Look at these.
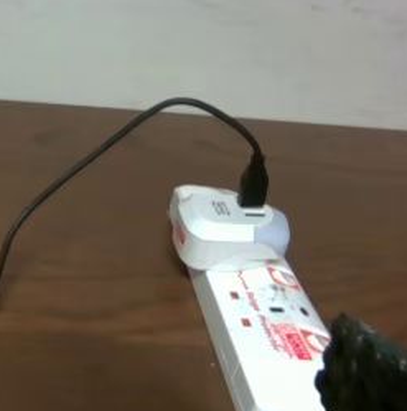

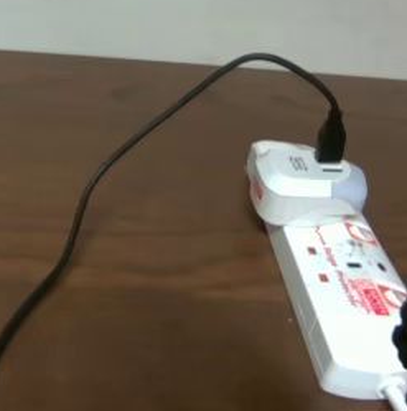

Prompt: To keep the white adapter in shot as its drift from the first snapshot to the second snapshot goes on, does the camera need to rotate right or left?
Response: right

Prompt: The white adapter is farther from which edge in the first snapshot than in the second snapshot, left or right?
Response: right

